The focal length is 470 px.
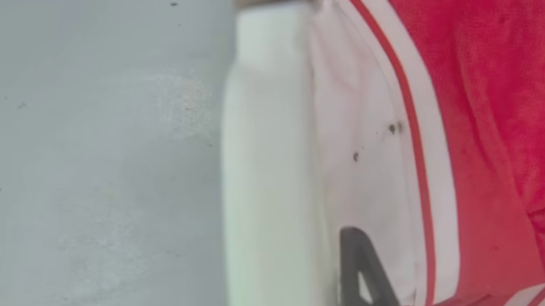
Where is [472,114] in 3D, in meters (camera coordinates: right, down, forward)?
(0.082, -0.016, 0.189)

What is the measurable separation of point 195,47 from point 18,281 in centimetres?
14.1

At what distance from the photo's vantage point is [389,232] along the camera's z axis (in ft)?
0.652

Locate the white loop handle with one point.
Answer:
(267,170)

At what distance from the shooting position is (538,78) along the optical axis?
0.565 ft

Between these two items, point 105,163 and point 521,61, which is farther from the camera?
point 105,163

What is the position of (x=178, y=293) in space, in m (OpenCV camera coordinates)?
(-0.046, 0.070, 0.234)

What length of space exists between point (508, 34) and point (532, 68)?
1.6cm

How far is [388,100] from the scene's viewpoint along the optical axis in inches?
8.18

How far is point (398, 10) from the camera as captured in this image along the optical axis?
205 mm

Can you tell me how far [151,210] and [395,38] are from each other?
13.7cm

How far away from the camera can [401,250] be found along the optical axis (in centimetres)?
19.8

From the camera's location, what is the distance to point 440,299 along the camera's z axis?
206 mm

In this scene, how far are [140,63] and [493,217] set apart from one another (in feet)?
0.559

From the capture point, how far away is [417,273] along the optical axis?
198 mm

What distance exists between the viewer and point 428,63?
20.0 centimetres

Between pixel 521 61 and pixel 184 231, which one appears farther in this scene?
pixel 184 231
